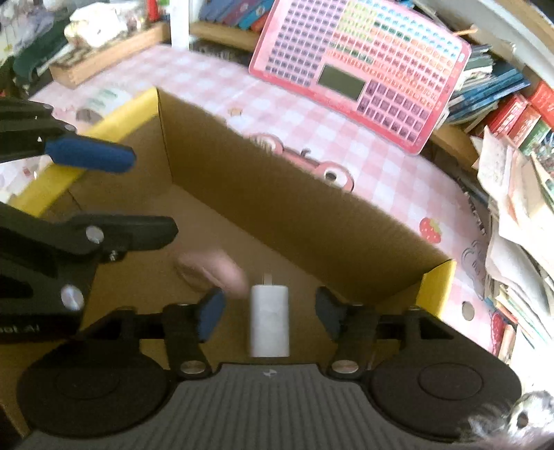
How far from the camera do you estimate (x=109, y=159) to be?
0.130m

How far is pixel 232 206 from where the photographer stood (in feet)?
0.737

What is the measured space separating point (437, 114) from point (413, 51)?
0.338 ft

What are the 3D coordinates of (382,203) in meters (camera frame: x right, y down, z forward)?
(0.139, -0.034, 0.292)

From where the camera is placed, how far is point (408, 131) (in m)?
0.331

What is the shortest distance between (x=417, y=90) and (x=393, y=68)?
1.92 inches

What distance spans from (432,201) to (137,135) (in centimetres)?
36.1

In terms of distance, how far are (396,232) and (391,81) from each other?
0.303 metres

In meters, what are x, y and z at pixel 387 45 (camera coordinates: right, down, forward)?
(0.178, -0.273, 0.278)

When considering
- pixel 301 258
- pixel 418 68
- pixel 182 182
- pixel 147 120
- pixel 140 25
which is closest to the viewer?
pixel 147 120

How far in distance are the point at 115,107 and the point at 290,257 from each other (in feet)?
0.773

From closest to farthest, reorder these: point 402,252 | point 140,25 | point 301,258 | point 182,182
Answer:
point 402,252 → point 301,258 → point 182,182 → point 140,25

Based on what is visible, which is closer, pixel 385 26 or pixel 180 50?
pixel 385 26

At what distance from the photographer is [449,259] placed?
0.397 feet

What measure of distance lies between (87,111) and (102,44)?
352mm

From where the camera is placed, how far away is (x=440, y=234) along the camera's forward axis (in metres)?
0.282

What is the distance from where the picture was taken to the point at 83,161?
0.118 meters

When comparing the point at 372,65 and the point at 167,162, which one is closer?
the point at 167,162

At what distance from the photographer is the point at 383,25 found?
0.263 meters

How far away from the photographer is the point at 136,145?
0.594 ft

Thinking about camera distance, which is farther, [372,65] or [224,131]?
[372,65]

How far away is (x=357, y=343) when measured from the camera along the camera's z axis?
0.217 ft

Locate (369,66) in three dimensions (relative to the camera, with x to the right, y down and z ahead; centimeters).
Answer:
(15.3, -24.6, 30.8)
